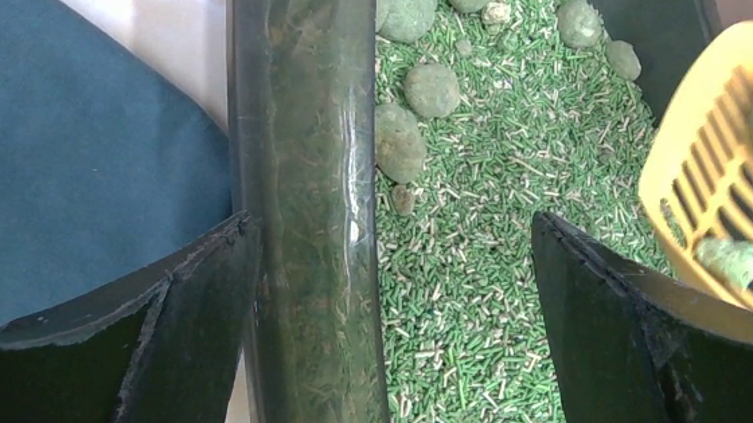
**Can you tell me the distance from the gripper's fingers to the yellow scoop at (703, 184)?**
About 9.7 cm from the yellow scoop at (703, 184).

